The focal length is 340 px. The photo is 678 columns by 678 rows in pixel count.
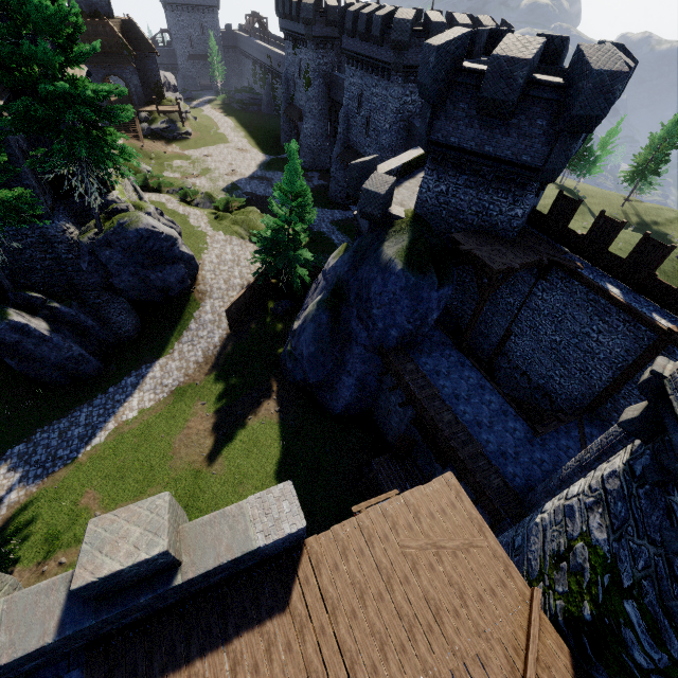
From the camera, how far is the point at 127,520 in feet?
19.8

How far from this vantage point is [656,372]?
5543 mm

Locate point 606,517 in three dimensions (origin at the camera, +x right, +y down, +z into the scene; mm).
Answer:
(5160, 3443, 6539)

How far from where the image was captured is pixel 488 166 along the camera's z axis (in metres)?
14.5

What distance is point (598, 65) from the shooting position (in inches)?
415

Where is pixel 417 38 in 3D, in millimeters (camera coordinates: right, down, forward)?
(6079, -23131, 26109)

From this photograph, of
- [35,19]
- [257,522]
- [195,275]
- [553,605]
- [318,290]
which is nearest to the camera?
[257,522]

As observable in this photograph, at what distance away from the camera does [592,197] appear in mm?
56719

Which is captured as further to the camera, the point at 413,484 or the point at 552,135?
the point at 413,484

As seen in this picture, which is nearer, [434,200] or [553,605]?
[553,605]

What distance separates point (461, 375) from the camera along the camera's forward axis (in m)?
16.4

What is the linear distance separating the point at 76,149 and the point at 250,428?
15.6 m

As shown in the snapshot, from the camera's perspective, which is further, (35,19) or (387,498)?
(35,19)

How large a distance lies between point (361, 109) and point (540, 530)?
37.2 meters

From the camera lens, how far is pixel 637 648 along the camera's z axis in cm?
529

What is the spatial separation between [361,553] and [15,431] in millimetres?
22061

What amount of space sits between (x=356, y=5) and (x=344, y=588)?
41.2 meters

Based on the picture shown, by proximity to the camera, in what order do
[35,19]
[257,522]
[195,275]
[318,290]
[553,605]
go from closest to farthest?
[257,522]
[553,605]
[35,19]
[318,290]
[195,275]

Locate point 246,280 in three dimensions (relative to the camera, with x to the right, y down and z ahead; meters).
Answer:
(-7.38, -4.68, 26.98)

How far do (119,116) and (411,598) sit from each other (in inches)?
836

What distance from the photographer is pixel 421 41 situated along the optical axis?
86.4 ft

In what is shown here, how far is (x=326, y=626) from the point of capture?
647 centimetres

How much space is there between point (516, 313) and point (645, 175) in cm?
5483
